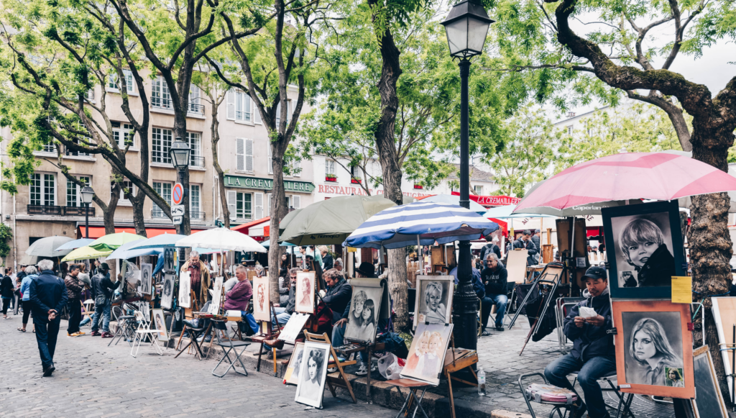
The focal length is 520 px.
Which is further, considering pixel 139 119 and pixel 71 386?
pixel 139 119

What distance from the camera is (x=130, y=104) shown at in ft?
95.7

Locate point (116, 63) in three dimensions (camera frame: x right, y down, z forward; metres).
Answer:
(-7.64, -4.40, 15.81)

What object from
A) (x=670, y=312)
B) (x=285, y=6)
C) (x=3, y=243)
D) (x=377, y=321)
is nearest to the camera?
(x=670, y=312)

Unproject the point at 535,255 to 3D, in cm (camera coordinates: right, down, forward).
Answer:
(501, 138, 1564)

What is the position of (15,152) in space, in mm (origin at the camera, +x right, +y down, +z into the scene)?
(-11389, -1834, 16844)

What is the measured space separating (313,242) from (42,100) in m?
10.4

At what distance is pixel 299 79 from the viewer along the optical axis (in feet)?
46.6

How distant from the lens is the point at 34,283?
8.67m

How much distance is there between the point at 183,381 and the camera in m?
7.75

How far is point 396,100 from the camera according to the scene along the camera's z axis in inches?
331

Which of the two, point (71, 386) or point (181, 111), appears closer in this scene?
point (71, 386)

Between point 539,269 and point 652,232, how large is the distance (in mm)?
7433

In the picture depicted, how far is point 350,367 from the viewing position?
7656 millimetres

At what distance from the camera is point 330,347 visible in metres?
6.53

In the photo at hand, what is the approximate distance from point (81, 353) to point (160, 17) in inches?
394

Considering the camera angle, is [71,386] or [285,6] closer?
[71,386]

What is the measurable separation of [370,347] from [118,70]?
13339 millimetres

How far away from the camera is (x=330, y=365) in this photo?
6.68m

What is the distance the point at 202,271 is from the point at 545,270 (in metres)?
7.26

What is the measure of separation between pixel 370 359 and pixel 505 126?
1916cm

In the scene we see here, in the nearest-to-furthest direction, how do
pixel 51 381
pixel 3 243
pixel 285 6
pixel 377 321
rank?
1. pixel 377 321
2. pixel 51 381
3. pixel 285 6
4. pixel 3 243

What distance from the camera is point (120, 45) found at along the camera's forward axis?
13781mm
